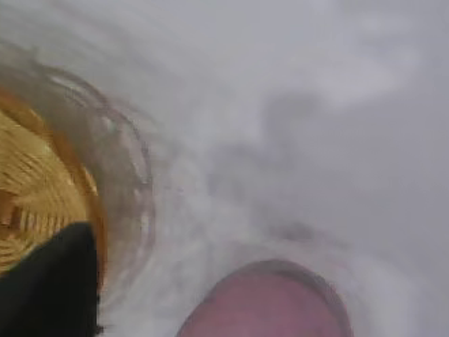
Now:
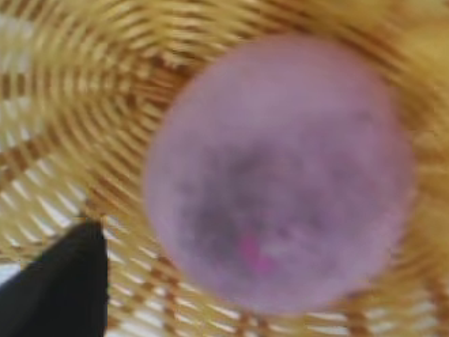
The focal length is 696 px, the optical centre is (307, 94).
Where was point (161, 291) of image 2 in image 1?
out of view
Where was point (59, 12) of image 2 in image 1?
out of view
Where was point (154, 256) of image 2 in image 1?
out of view
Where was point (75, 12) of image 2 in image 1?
out of view
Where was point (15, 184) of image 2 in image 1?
out of view
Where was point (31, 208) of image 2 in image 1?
out of view
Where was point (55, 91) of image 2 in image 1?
out of view
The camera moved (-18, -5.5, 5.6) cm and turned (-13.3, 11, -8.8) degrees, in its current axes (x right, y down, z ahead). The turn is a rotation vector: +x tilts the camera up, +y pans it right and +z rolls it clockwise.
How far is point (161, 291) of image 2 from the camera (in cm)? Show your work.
In image 1: out of view, so can't triangulate
Depth by eye ~ 17.8 cm
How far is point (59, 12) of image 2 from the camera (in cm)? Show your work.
In image 1: out of view, so can't triangulate
Depth by eye ~ 16.4 cm
